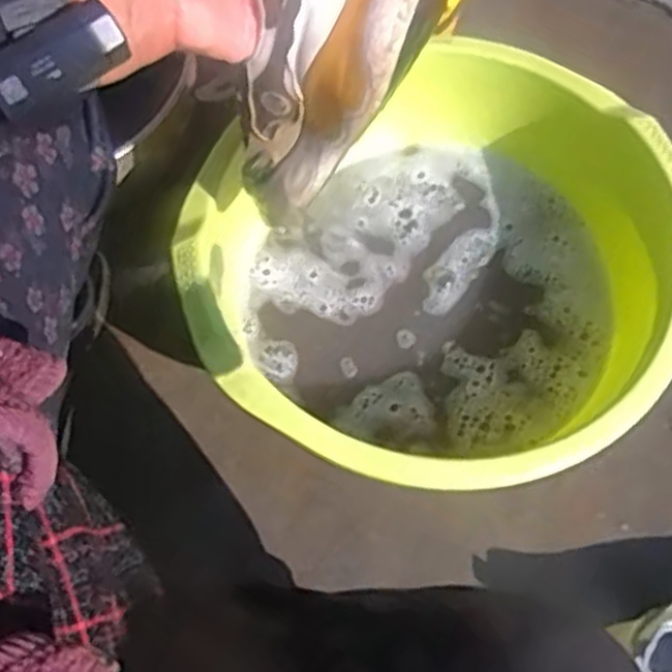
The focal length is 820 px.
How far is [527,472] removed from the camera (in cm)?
60.0

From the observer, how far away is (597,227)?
779 millimetres

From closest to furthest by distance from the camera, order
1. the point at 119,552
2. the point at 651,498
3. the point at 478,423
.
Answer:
the point at 119,552 → the point at 478,423 → the point at 651,498

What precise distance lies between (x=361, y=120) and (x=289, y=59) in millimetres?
57

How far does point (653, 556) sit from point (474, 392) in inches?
9.01

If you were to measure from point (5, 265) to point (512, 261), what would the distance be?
0.49 metres

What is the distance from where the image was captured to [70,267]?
20.56 inches

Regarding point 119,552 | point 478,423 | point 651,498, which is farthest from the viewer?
point 651,498

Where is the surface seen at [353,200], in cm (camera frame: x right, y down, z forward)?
(1.7, -13.8, 82.8)

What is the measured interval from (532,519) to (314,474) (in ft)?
0.68

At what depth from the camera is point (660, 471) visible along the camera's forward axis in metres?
0.80

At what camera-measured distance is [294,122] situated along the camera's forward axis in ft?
1.74

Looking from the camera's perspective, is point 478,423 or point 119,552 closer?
point 119,552

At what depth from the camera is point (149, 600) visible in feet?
1.37

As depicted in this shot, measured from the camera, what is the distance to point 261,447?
80.8 cm

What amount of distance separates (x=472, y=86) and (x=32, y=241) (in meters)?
0.47

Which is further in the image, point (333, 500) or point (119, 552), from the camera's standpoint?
point (333, 500)

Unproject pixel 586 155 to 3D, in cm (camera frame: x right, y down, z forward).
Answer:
(23.0, -16.7, 76.2)

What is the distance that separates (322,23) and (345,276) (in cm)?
35.4

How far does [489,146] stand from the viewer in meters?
0.82

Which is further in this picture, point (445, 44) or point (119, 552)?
point (445, 44)

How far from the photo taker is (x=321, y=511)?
77.9 centimetres

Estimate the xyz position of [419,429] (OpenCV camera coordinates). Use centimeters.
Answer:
(7.1, 8.0, 71.4)
